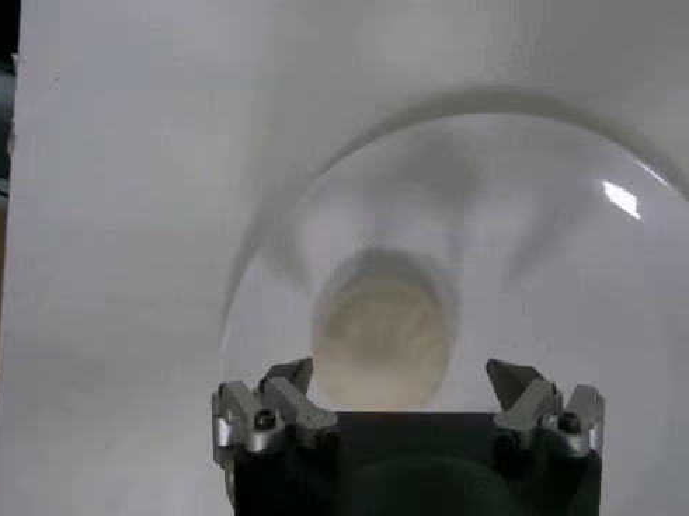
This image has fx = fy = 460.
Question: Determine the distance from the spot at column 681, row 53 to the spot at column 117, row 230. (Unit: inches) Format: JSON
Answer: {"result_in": 14.4}

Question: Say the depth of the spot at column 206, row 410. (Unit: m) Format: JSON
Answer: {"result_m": 0.288}

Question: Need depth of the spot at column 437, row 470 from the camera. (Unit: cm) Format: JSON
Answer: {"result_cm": 13.0}

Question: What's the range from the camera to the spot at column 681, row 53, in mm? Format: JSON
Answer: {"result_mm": 272}

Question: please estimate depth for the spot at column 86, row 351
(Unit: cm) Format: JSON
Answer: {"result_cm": 28.9}

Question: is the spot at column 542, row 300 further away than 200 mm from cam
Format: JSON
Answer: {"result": true}

